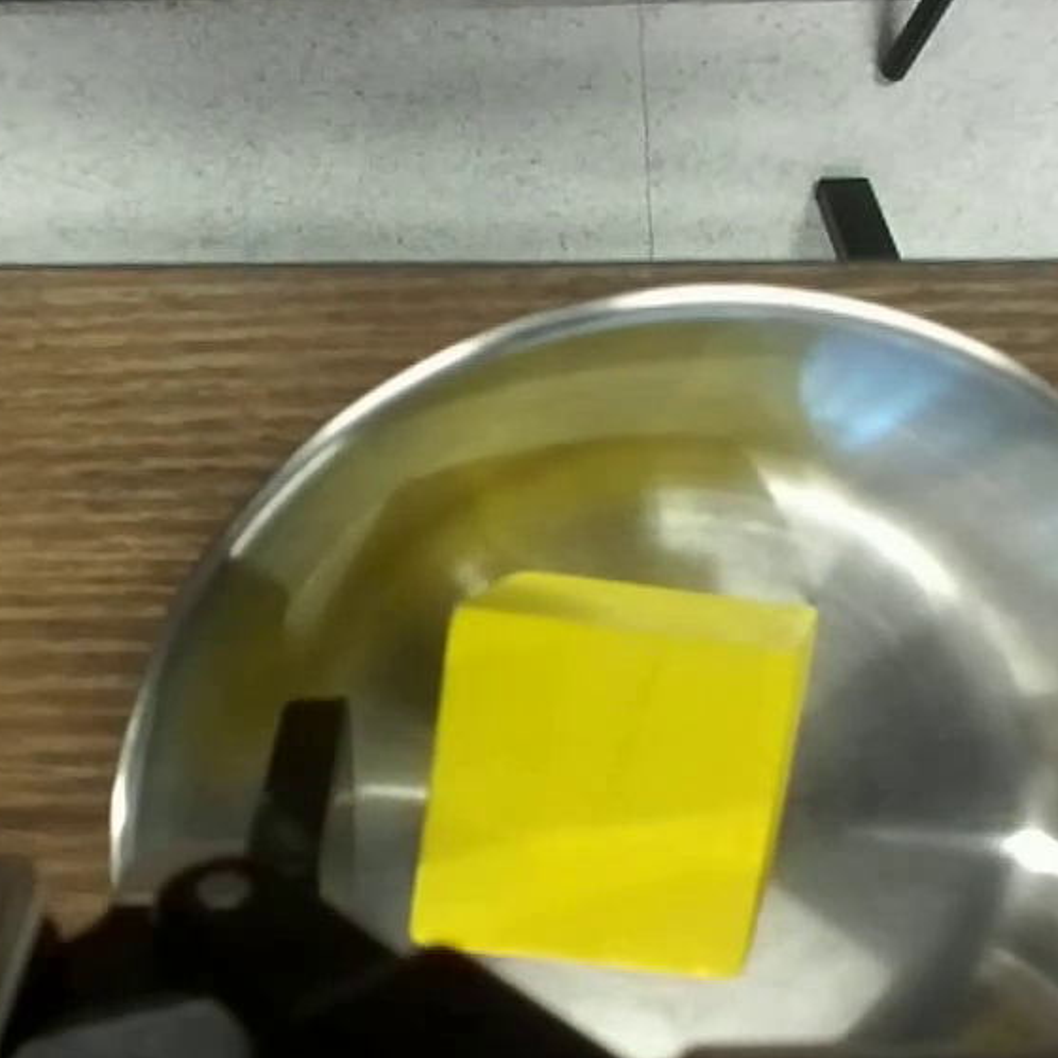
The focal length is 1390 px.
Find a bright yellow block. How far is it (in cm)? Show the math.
Location: (624, 686)
Edges: (435, 752), (783, 799)
Apparent size = sqrt((783 - 435)^2 + (799 - 752)^2) = 351 px
Actual size ≈ 3.9 cm
Depth = focal length * actual size / apparent size = 1390 * 3.9 / 351 = 15.4 cm
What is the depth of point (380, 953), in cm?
10.1
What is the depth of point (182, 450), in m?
0.176
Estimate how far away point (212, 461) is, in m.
0.176
